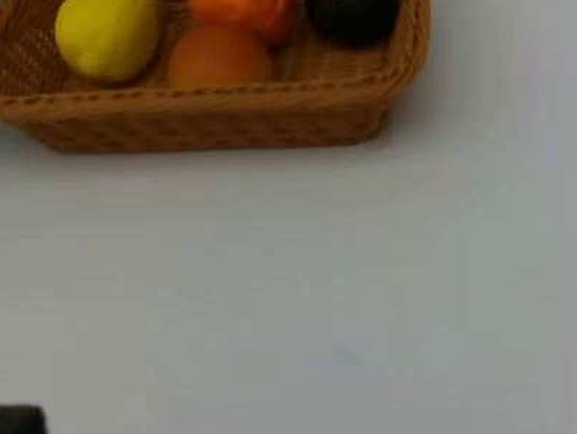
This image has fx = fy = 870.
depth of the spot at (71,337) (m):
0.492
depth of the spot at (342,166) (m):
0.549
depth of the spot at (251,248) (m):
0.513
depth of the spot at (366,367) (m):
0.443
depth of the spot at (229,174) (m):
0.561
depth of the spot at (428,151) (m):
0.545
